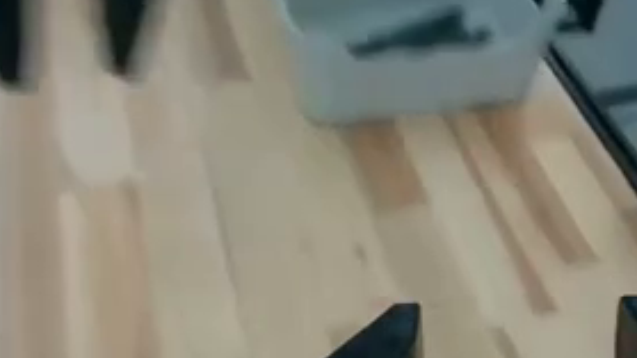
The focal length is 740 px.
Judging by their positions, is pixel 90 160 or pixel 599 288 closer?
pixel 599 288

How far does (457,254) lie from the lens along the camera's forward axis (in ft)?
1.502

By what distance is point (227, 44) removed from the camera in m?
0.601

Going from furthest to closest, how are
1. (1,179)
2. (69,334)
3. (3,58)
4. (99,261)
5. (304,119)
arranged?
(304,119) → (1,179) → (99,261) → (69,334) → (3,58)

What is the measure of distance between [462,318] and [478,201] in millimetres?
94

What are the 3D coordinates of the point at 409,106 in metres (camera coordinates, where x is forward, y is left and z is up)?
(0.536, -0.068, 0.053)

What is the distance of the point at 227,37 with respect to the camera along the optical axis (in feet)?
1.988

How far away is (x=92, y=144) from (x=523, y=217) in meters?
0.291

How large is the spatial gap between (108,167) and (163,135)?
4.3 cm

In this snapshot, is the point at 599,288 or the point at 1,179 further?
the point at 1,179

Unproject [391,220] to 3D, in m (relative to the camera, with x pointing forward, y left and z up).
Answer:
(0.477, -0.048, -0.027)

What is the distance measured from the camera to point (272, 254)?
18.09 inches

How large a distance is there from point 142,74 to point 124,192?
0.118 m

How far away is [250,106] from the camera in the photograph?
55.1 cm

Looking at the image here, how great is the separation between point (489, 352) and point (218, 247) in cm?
17.5

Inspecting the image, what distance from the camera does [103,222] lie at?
47.8 centimetres

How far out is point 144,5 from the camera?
0.215m

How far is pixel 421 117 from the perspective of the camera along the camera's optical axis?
54.4cm

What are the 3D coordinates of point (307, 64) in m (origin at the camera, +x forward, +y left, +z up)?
(0.513, 0.005, 0.077)

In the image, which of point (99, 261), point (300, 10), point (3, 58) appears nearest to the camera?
point (3, 58)

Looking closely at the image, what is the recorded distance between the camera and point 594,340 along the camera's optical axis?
412mm

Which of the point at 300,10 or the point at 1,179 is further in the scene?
the point at 300,10

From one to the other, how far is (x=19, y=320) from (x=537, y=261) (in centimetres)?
30.0
